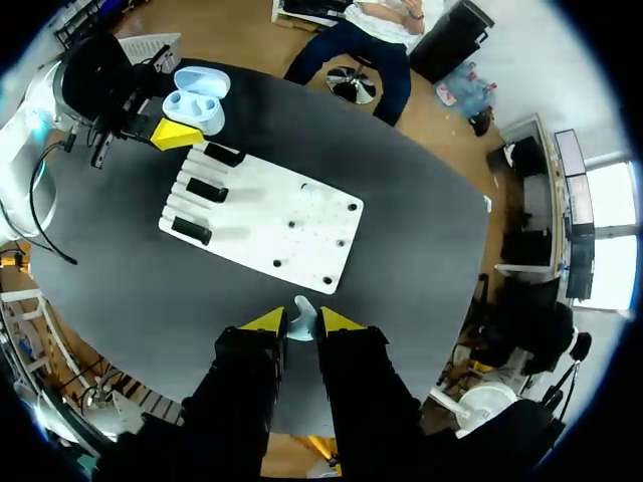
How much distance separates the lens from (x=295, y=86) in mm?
337

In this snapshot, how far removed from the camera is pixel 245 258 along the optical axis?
0.299m

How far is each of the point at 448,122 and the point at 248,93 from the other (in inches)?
72.63

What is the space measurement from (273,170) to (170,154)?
0.613ft

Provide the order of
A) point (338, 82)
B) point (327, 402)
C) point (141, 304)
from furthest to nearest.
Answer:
point (338, 82), point (327, 402), point (141, 304)

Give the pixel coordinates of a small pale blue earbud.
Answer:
(301, 319)

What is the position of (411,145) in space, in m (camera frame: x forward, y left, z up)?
(0.380, -0.212, 0.186)

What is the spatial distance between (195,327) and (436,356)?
1.672 ft

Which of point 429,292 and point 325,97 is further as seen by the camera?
point 429,292

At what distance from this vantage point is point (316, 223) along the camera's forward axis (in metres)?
0.322

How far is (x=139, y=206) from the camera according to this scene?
27.0 cm

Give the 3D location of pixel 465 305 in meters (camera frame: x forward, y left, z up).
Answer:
(0.397, -0.382, -0.176)

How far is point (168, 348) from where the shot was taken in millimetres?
267

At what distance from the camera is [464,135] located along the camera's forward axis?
4.631 ft

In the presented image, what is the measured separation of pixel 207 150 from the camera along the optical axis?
0.887 feet

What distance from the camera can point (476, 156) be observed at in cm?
142.7

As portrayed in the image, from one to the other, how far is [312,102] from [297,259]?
11.17 inches

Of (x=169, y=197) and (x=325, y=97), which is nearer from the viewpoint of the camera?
(x=169, y=197)
